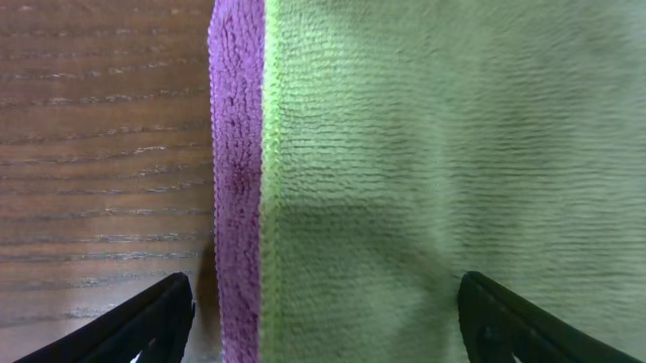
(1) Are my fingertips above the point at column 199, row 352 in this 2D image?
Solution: Yes.
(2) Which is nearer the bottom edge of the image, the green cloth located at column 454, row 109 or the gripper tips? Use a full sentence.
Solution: The gripper tips are closer to the bottom edge than the green cloth located at column 454, row 109.
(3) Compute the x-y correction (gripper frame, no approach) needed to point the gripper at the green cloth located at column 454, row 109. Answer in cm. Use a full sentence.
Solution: The sideways and vertical offset from the gripper's axis to the green cloth located at column 454, row 109 is 3.9 cm to the right and 5.0 cm up.
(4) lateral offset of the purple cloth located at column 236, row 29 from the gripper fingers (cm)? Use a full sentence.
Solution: Laterally, the purple cloth located at column 236, row 29 lies away from the gripper tips by 2.6 cm to the left.
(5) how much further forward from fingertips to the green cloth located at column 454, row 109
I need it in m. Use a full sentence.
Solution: The gripper's remaining advance to be level with the green cloth located at column 454, row 109 is 0.023 m.
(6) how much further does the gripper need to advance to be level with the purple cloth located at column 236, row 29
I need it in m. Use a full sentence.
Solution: The gripper's remaining advance to be level with the purple cloth located at column 236, row 29 is 0.041 m.
